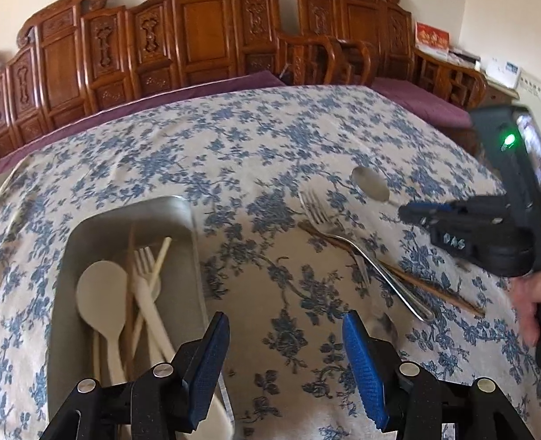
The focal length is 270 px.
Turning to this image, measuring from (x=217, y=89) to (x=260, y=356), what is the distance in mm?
1063

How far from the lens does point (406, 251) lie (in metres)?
0.250

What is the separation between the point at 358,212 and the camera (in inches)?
11.52

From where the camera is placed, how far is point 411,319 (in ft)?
0.642

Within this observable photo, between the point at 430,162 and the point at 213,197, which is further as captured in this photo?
the point at 430,162

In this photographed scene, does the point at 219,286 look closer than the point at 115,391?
No

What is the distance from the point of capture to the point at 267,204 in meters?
0.300

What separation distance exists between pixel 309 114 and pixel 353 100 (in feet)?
0.561

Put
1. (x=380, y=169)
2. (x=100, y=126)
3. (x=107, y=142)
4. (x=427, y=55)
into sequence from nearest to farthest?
1. (x=380, y=169)
2. (x=107, y=142)
3. (x=100, y=126)
4. (x=427, y=55)

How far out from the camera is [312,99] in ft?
1.894

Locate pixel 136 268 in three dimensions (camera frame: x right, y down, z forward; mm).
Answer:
(-116, 39, 212)

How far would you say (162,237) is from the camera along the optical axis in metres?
0.251

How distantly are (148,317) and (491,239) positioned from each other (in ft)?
0.821

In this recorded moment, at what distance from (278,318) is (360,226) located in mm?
135

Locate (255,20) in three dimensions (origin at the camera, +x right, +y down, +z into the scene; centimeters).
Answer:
(-8.7, -94.5, 102.9)

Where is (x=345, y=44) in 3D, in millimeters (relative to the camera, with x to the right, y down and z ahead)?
(244, -616, 780)

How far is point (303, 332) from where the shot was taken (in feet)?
0.636

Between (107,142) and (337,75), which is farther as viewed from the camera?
(337,75)

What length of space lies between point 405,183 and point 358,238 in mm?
140

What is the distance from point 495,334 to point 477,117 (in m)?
0.198

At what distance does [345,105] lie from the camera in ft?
1.814

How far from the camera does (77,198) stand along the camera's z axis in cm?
33.0

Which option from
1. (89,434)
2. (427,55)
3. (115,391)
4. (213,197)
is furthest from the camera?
(427,55)
